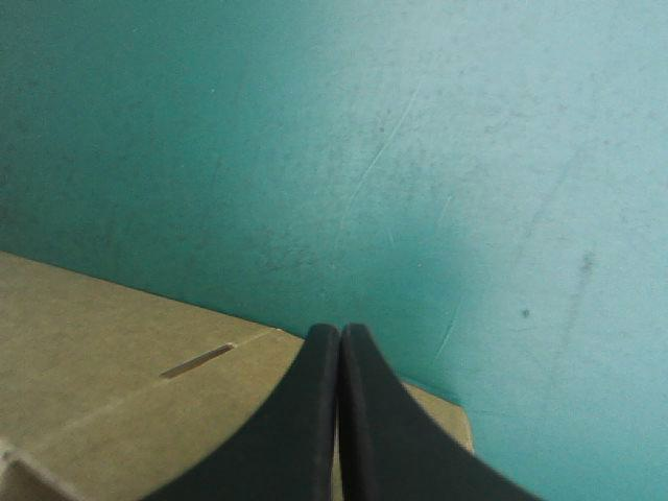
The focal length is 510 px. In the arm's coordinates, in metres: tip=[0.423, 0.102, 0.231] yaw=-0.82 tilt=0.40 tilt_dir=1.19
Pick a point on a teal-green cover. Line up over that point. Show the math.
Teal-green cover: at (434, 172)
Where the gripper would land: (383, 287)
Offset right in the picture ≈ 0.026 m
Offset up in the picture ≈ 0.060 m
Picture right, in the arm's axes = (cos(yaw), sin(yaw)) = (cos(-0.82), sin(-0.82)) = (0.682, -0.731)
Picture up, in the arm's axes = (-sin(yaw), cos(yaw)) = (0.731, 0.682)
Move = offset right * picture right + offset up * picture up = 0.026 * (0.682, -0.731) + 0.060 * (0.731, 0.682) = (0.062, 0.022) m
Goal = tip + move = (0.423, 0.102) + (0.062, 0.022) = (0.485, 0.124) m
Length of the move = sqrt(0.062^2 + 0.022^2) = 0.066 m
Lined up to begin with (within 0.02 m)? 0.066 >= 0.02, so no
